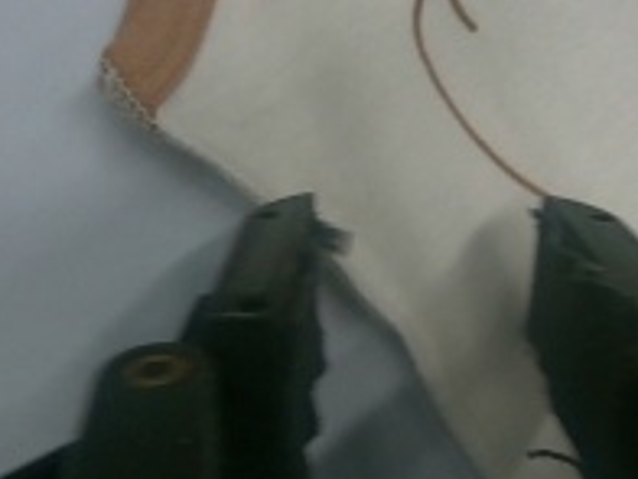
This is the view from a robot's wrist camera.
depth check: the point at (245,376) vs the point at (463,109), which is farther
point at (463,109)

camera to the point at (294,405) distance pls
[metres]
0.075

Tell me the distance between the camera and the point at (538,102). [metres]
0.118

